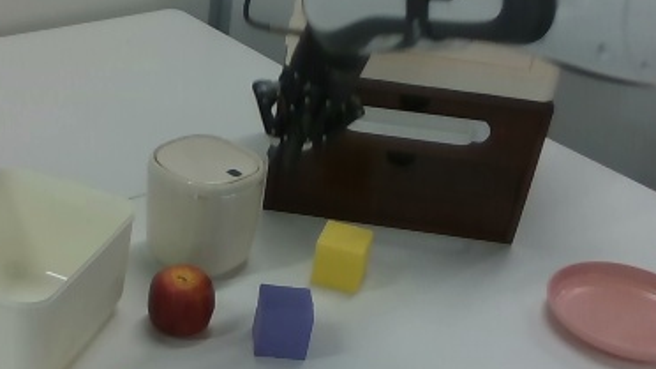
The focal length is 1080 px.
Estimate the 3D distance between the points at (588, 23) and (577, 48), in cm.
2.1
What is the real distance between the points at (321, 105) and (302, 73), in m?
0.056
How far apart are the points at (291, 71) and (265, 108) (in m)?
0.049
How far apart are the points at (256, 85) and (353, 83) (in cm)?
10.3
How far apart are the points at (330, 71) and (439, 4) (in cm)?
27.1
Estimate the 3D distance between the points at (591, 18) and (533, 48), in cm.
4.9
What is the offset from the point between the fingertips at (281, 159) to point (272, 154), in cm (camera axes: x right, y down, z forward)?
-1.1, -0.4, -1.8
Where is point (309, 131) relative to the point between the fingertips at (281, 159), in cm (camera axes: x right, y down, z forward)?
2.8, -2.7, -4.1
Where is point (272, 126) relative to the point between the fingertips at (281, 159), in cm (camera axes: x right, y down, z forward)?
-1.4, -3.0, -5.8
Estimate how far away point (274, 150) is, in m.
1.205
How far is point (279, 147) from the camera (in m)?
1.197
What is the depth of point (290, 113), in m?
1.172
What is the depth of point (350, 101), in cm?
117.2
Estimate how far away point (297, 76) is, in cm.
112.6
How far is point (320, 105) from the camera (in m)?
1.159
